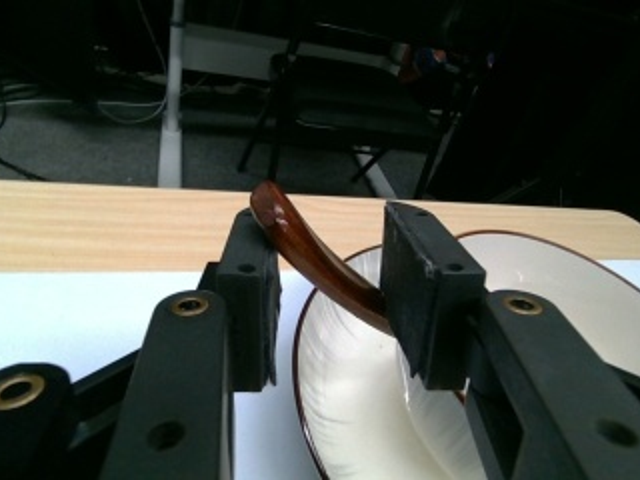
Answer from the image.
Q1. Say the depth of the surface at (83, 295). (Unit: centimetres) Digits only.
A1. 19.9

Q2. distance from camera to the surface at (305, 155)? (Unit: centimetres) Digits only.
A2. 162.2

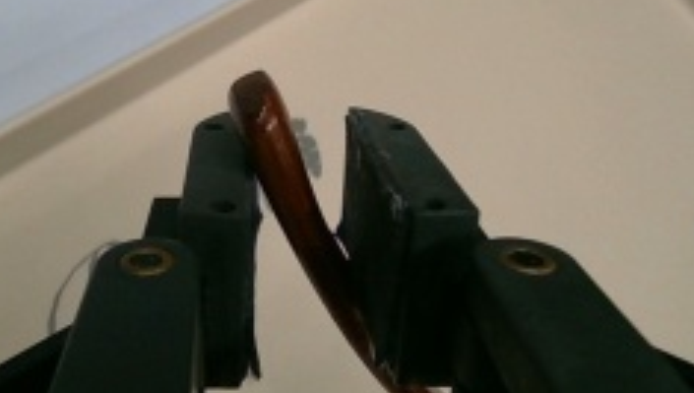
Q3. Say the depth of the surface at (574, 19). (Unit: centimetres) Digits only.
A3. 30.2

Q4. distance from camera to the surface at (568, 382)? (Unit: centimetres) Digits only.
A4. 6.1

